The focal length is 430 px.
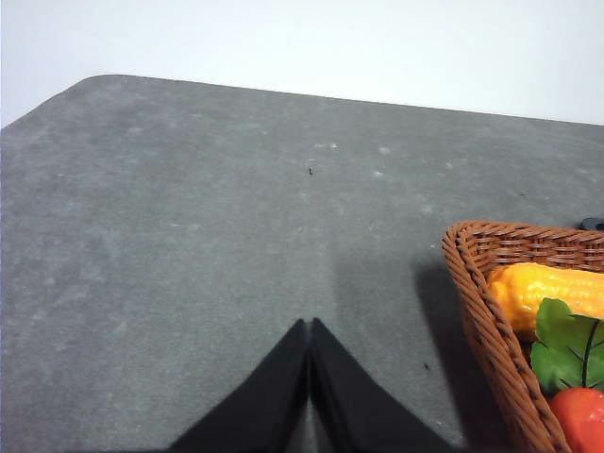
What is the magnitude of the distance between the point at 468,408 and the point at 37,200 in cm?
37.6

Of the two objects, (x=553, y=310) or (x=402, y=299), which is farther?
(x=402, y=299)

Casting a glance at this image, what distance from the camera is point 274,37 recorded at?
677 mm

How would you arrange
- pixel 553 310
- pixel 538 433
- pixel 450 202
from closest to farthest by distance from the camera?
1. pixel 538 433
2. pixel 553 310
3. pixel 450 202

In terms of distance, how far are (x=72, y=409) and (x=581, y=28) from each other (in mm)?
816

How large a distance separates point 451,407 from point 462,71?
0.609 metres

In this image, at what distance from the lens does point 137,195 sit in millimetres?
401

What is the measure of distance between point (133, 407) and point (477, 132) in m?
0.603

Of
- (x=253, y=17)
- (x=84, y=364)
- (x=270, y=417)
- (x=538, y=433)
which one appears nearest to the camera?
(x=270, y=417)

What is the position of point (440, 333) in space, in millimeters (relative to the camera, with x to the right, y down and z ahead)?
(87, 74, 296)

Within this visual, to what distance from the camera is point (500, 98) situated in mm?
737

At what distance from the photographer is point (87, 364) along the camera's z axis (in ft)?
0.807

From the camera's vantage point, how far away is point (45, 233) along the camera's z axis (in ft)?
1.116

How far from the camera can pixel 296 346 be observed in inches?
4.19

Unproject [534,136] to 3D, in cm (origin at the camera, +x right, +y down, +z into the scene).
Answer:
(34.3, -13.9, 67.2)

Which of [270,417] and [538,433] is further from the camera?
[538,433]

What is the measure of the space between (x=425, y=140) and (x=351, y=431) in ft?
1.899

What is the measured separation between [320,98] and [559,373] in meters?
0.590

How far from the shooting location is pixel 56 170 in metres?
0.423

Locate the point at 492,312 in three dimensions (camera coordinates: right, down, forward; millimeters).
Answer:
(91, 44, 220)

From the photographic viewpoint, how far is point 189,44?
0.681 meters

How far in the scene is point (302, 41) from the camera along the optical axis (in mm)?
681
